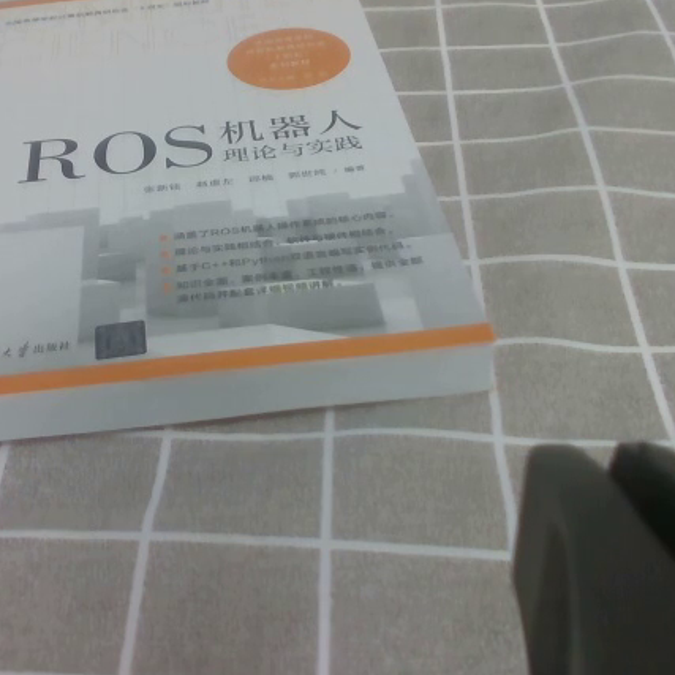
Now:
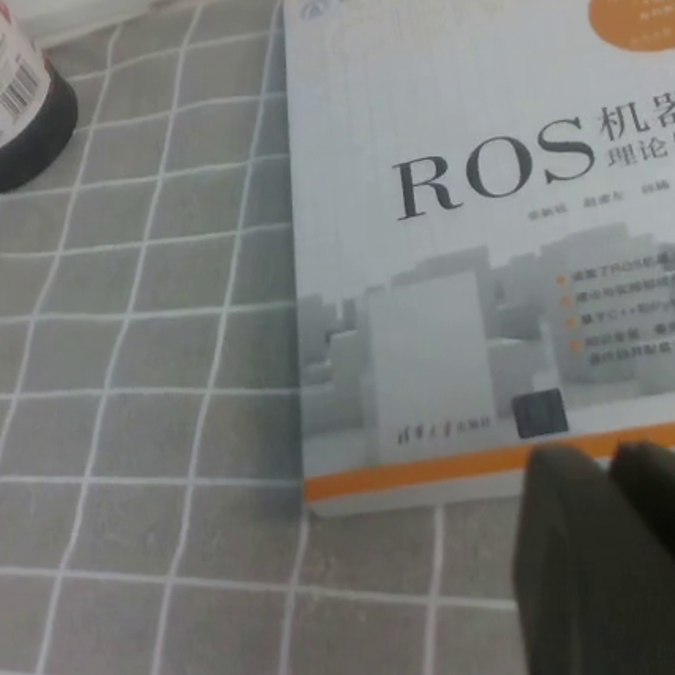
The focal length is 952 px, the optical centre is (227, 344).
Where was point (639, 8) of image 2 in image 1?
[268, 59]
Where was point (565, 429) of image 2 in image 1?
[143, 352]
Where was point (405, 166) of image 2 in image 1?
[36, 144]
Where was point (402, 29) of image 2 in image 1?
[60, 50]
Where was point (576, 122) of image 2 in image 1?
[201, 128]
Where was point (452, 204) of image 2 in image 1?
[75, 175]
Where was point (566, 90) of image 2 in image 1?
[197, 106]
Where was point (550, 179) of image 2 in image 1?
[170, 165]
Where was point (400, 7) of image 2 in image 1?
[62, 36]
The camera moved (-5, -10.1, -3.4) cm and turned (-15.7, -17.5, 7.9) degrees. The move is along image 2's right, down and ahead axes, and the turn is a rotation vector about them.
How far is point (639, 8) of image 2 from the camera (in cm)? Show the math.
Match in image 1: (268, 59)
Lens distortion: small
Corrected for the turn = (268, 59) rotated by (15.7, 17.5, -7.9) degrees = (532, -316)
Disparity in y = -316 - 8 = -324 px
Pixels from centre = -316 - 344 = -660 px
Depth = (focal length * move down - pixels from centre * move ahead) / disparity = (952 * (-10.1) - (-660) * (-3.4)) / (-324) = (-9615.2 - 2244) / (-324) = -11859.2 / (-324) = 36.6 cm
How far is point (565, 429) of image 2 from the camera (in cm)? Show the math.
Match in image 1: (143, 352)
Lens distortion: small
Corrected for the turn = (143, 352) rotated by (15.7, 17.5, -7.9) degrees = (424, 72)
Disparity in y = 72 - 429 = -357 px
Pixels from centre = 72 - 344 = -272 px
Depth = (focal length * move down - pixels from centre * move ahead) / disparity = (952 * (-10.1) - (-272) * (-3.4)) / (-357) = (-9615.2 - 924.8) / (-357) = -10540 / (-357) = 29.5 cm
